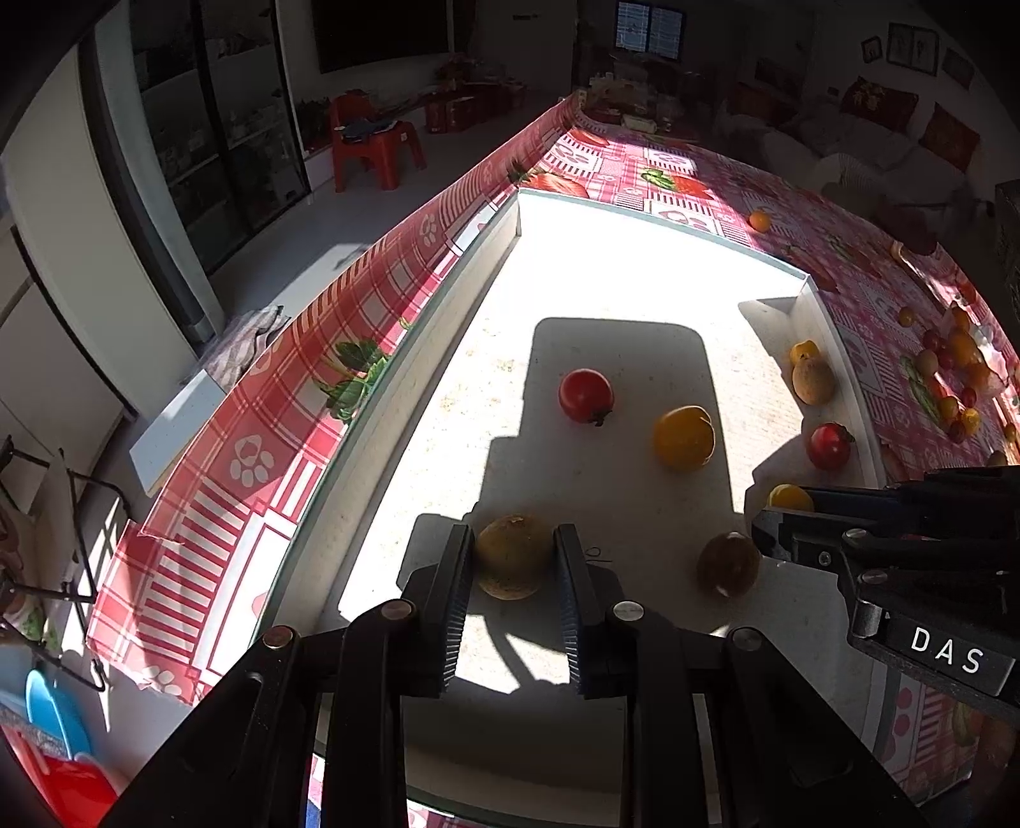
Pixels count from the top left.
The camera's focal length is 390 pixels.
For the orange fruit at <685, 435> to come early in a sideways sweep across the picture, which side should the sweep start on, left or right? Answer: Right
If the orange fruit at <685, 435> were turned to face toward the brownish-green round fruit at <515, 544>, which way would it face in the image, left or right? Answer: Left
